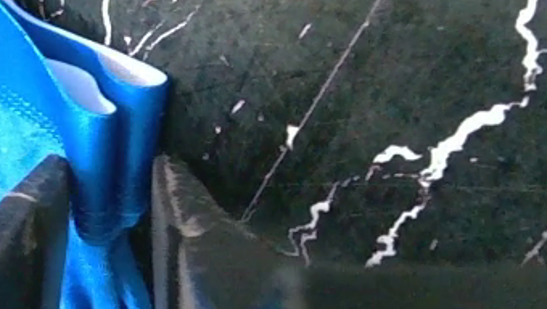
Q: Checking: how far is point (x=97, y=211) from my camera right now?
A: From where the picture was taken, point (x=97, y=211) is about 0.147 meters away.
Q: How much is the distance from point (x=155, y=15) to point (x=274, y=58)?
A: The real-world distance between point (x=155, y=15) and point (x=274, y=58) is approximately 0.031 meters.
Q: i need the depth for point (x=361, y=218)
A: Point (x=361, y=218) appears at a camera distance of 0.123 meters.
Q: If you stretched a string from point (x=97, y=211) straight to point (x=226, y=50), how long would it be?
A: In the real scene, point (x=97, y=211) and point (x=226, y=50) are separated by 0.046 meters, point to point.
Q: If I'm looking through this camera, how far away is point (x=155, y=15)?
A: Looking through the camera, point (x=155, y=15) is about 0.138 meters away.
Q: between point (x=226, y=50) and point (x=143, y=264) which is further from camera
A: Of the pair point (x=226, y=50) and point (x=143, y=264), the one farther out is point (x=143, y=264).
